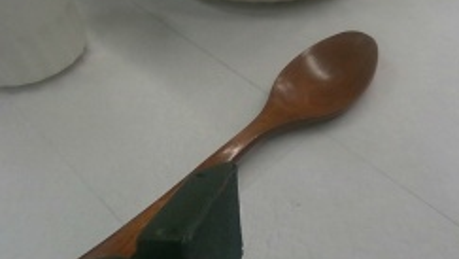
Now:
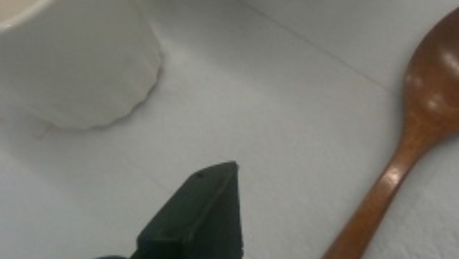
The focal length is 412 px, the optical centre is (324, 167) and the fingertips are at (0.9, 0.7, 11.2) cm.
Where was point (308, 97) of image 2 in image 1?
[197, 90]
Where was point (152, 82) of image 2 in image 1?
[68, 62]
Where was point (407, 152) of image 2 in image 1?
[258, 127]
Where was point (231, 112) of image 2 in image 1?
[129, 94]
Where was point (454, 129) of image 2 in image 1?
[306, 117]
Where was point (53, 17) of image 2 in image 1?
out of view
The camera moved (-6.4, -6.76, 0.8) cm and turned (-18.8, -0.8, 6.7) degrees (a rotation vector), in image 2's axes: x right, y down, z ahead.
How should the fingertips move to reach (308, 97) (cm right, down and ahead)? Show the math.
In image 1: (197, 90)
Lens distortion: small
Without the rotation = (197, 90) rotated by (18.8, 0.8, -6.7) degrees = (171, -46)
Shift in y = -46 − 97 = -143 px
Pixels from centre = -46 − 167 = -213 px
Depth = (focal length × move down − pixels from centre × move ahead) / shift = (412 × (-6.76) − (-213) × 0.8) / (-143) = (-2785.12 − (-170.4)) / (-143) = -2614.72 / (-143) = 18.3 cm
Right of the camera = (x − centre x) × depth / focal length = (308 − 324) × 18.3 / 412 = -0.7 cm
Down from the camera = (y − centre y) × depth / focal length = (97 − 167) × 18.3 / 412 = -3.1 cm
Offset = (right, down, depth) − fingertips = (-0.7, -3.1, 18.3) − (0.9, 0.7, 11.2) = (-1.6, -3.8, 7.1) cm
Between the fingers? no
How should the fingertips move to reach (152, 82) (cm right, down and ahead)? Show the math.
In image 1: (68, 62)
Lens distortion: small
Without the rotation = (68, 62) rotated by (18.8, 0.8, -6.7) degrees = (20, -62)
Shift in y = -62 − 82 = -144 px
Pixels from centre = -62 − 167 = -229 px
Depth = (focal length × move down − pixels from centre × move ahead) / shift = (412 × (-6.76) − (-229) × 0.8) / (-144) = (-2785.12 − (-183.2)) / (-144) = -2601.92 / (-144) = 18.1 cm
Right of the camera = (x − centre x) × depth / focal length = (152 − 324) × 18.1 / 412 = -7.6 cm
Down from the camera = (y − centre y) × depth / focal length = (82 − 167) × 18.1 / 412 = -3.7 cm
Offset = (right, down, depth) − fingertips = (-7.6, -3.7, 18.1) − (0.9, 0.7, 11.2) = (-8.5, -4.4, 6.9) cm
Between the fingers? no
